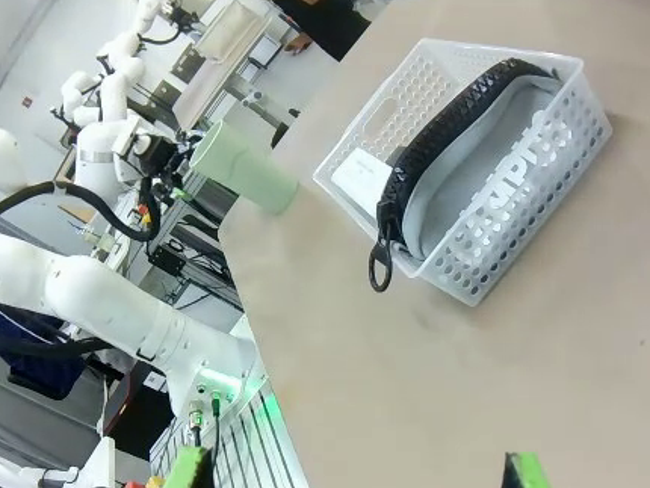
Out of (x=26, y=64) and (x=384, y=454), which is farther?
(x=26, y=64)

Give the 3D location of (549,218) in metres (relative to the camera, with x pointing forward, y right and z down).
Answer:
(0.425, 0.183, -0.024)

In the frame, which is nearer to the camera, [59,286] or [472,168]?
[472,168]

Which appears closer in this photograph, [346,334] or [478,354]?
[478,354]

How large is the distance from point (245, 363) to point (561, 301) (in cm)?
68.0

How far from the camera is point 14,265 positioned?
79.0 centimetres

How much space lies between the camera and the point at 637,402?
0.923 feet

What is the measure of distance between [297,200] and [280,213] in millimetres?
46

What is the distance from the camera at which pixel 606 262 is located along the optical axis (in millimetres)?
355

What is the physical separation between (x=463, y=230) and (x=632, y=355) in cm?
15.3

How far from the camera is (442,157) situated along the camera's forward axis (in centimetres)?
42.3

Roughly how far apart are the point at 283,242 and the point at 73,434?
117.34 inches

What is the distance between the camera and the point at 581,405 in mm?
316

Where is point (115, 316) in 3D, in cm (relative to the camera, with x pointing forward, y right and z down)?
(84.5, -34.0, 11.3)

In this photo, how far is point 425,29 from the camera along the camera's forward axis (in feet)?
2.852

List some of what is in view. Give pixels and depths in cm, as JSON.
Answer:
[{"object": "basket", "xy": [422, 79], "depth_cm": 61.6}, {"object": "grey pouch", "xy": [475, 147], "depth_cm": 42.9}]

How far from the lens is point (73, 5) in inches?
152.09

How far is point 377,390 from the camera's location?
0.513 m
